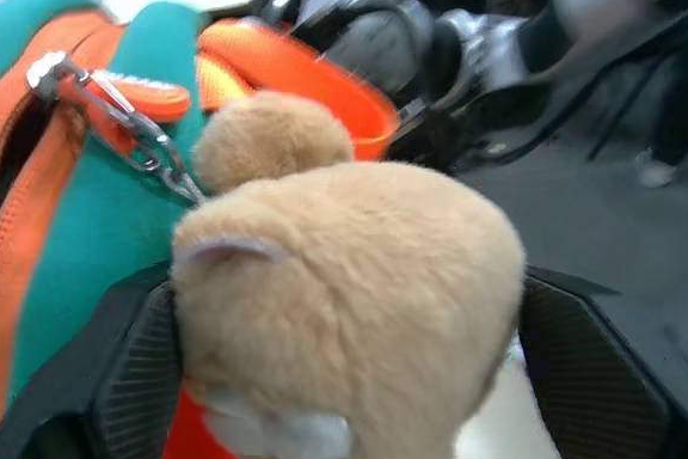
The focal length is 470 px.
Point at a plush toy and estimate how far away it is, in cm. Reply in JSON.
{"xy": [344, 304], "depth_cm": 7.1}
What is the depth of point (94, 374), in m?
0.06
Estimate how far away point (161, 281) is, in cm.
8.0
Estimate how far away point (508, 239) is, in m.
0.09
